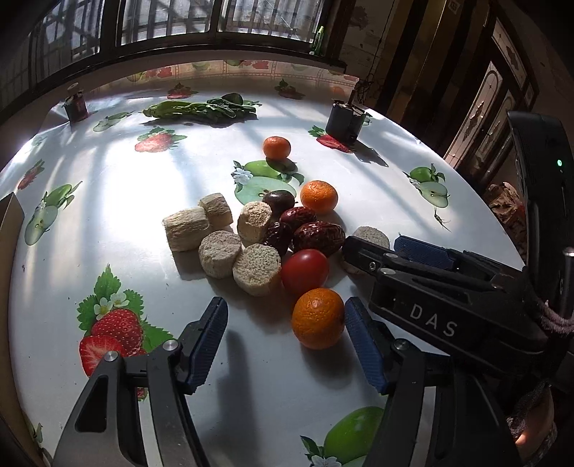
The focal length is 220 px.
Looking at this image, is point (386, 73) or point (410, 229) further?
point (386, 73)

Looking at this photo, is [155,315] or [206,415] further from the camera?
[155,315]

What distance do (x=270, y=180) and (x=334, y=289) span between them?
0.415 feet

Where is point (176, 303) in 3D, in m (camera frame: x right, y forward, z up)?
(-0.069, 0.123, -0.038)

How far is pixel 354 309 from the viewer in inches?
3.88

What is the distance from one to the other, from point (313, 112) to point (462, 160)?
287.2cm

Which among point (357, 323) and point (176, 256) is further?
point (176, 256)

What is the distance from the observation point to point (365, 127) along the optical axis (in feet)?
1.30

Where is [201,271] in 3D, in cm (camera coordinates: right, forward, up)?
(-5.7, 14.0, -2.0)

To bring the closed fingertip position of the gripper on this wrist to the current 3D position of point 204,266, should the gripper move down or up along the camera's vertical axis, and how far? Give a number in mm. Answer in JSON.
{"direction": "up", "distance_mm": 20}

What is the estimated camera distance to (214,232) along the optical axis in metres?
0.14

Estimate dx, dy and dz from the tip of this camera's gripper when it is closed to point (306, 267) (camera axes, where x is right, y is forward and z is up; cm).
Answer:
(1.2, -0.3, 2.0)

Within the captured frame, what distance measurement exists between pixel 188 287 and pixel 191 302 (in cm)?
1.0

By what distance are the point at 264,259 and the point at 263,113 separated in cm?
31.8

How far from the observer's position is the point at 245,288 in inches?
4.95

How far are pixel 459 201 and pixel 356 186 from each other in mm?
187

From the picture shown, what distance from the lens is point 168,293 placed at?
0.12 m

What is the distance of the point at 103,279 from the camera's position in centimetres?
11.6

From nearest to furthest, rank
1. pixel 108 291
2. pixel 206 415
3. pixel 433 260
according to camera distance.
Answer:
pixel 206 415 → pixel 108 291 → pixel 433 260

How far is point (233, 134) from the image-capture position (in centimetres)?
27.0

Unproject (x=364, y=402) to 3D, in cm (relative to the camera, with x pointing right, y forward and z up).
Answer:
(4.9, 10.4, -9.9)

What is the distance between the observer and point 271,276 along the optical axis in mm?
125

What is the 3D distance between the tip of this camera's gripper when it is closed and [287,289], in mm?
7

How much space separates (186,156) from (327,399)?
26.0 cm

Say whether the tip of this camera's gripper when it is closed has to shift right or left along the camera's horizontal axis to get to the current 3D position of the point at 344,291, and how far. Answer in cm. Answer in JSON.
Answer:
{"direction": "right", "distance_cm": 4.3}

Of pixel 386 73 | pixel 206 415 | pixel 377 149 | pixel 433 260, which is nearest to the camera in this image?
pixel 206 415

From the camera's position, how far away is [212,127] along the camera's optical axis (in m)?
0.28
